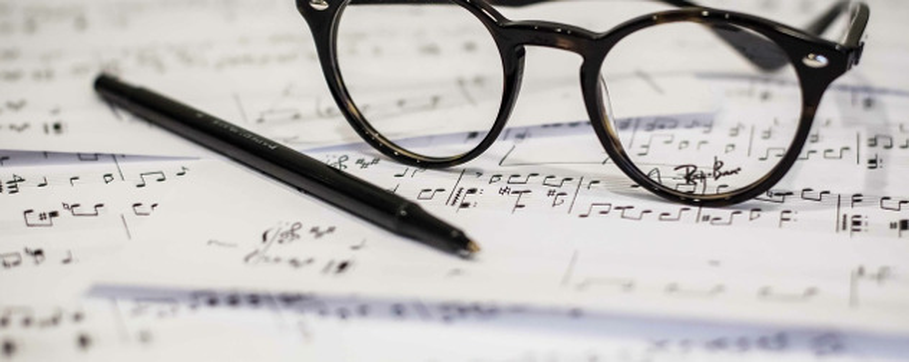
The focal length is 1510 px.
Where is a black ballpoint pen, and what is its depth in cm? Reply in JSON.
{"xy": [288, 167], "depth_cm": 39.0}
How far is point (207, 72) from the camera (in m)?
0.480
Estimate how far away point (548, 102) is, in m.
0.443
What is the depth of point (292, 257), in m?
0.355
